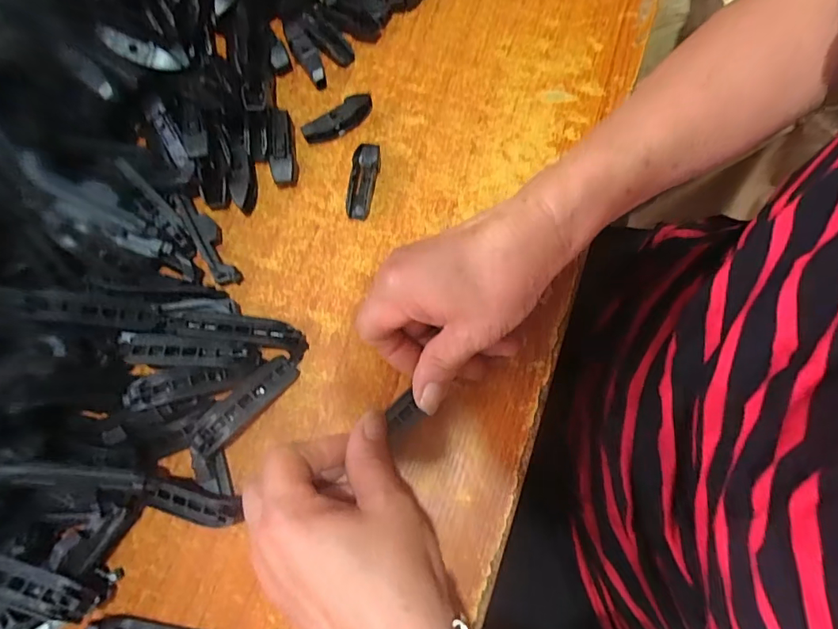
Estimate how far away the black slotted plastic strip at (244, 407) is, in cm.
28.8
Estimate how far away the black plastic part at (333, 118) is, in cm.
33.8
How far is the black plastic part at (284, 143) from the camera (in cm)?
33.4
